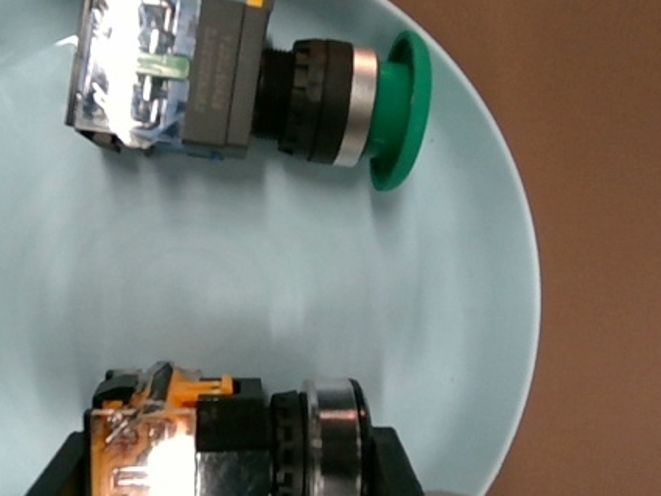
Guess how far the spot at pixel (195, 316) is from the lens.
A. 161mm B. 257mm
A.

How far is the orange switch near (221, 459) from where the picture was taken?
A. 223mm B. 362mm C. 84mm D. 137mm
D.

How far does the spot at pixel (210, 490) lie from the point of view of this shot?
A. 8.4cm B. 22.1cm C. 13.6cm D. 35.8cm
C.

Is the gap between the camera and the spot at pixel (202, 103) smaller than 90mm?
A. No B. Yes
A.

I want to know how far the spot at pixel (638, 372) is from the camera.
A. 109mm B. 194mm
B.

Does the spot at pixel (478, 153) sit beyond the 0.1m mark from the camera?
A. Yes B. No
A.

